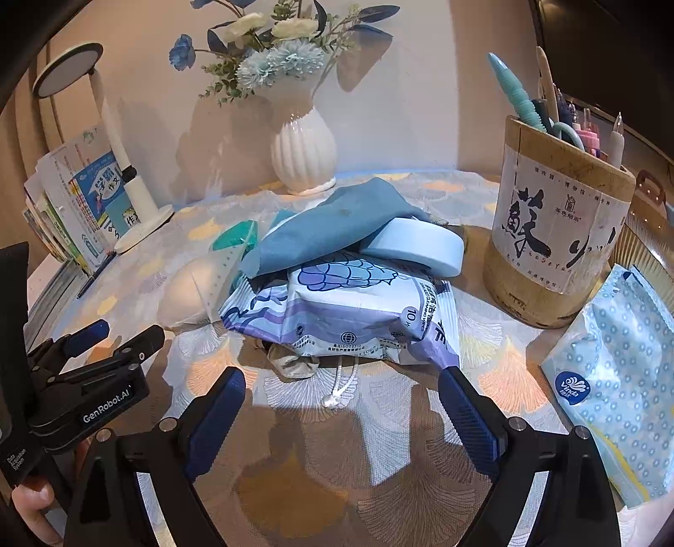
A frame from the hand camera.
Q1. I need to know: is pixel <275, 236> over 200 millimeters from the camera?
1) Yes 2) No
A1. 2

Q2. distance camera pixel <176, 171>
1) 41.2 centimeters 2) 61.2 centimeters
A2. 1

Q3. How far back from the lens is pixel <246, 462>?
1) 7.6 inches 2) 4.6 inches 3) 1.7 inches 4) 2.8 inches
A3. 2

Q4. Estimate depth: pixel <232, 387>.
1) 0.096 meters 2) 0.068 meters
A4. 1

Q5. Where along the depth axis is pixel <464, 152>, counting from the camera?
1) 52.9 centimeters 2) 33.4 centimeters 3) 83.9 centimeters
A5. 2

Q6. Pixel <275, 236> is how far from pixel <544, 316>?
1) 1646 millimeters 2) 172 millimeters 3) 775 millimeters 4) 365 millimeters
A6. 2

